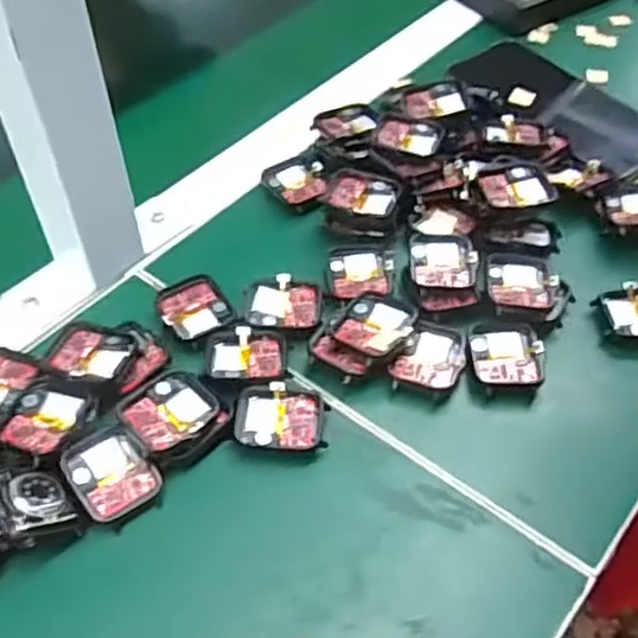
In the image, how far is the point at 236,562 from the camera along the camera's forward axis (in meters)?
0.321

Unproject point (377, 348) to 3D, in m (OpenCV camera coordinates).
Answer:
(0.030, 0.015, 0.375)

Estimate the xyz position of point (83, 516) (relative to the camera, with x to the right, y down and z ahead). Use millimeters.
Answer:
(-107, 90, 321)

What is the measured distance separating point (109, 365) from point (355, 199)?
17.7 cm

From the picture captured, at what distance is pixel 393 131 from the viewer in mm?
475

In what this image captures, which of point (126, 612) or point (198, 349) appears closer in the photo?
point (126, 612)

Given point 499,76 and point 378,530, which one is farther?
point 499,76

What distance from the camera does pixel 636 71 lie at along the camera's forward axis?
23.43 inches

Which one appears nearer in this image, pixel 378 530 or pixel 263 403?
pixel 378 530

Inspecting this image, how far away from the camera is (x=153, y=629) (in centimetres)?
30.3

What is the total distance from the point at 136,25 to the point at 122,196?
85.8 centimetres

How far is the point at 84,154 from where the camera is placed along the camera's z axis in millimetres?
367

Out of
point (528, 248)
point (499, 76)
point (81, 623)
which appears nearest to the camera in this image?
point (81, 623)

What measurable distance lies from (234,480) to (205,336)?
88mm

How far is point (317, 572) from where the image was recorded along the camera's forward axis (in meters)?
0.317

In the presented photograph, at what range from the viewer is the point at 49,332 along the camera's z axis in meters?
0.397

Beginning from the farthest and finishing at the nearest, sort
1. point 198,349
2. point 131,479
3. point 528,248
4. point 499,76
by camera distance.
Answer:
1. point 499,76
2. point 528,248
3. point 198,349
4. point 131,479

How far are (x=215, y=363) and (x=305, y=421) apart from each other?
0.059m

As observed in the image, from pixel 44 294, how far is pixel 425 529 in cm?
24.9

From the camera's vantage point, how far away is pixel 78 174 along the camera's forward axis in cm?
37.0

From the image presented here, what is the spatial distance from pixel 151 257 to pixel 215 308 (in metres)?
0.066

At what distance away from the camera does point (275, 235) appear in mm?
460

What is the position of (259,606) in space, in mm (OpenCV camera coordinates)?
(-26, 126, 310)
